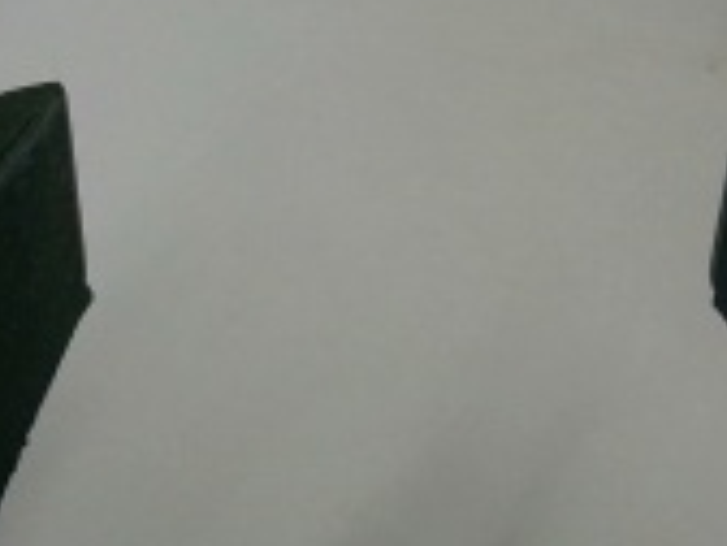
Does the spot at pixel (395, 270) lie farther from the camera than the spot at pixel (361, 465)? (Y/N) Y
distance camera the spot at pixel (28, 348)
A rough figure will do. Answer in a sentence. That's 9 cm.
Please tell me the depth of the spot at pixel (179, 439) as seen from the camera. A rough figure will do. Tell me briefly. 16 cm, roughly.
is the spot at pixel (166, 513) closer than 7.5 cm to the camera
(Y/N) N
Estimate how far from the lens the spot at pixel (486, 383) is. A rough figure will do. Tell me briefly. Around 18 cm.
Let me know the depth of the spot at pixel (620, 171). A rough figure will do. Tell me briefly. Roughly 23 cm.
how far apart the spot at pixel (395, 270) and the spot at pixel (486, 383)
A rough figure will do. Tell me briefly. Straight line: 3 cm.
